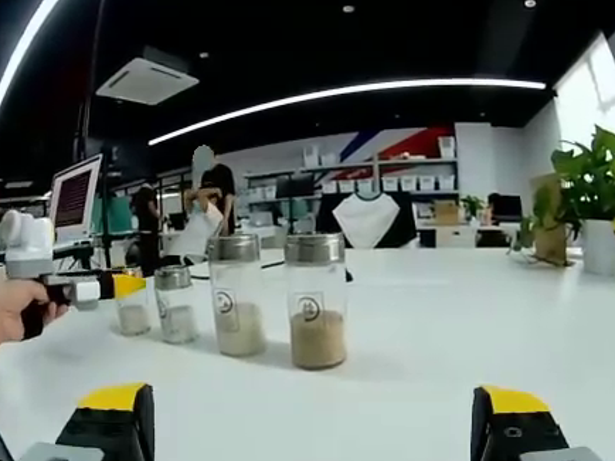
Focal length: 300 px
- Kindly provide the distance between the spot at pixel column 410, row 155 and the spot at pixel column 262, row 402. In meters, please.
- Estimated: 4.991 m.
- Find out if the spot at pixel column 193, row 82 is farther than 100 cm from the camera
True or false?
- True
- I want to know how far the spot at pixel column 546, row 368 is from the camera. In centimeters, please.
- Around 18.7 cm.
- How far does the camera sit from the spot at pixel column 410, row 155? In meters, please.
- Somewhere near 4.678 m.
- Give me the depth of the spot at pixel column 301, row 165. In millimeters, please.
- That's 5170 mm.
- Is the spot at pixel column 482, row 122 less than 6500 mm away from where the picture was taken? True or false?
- True
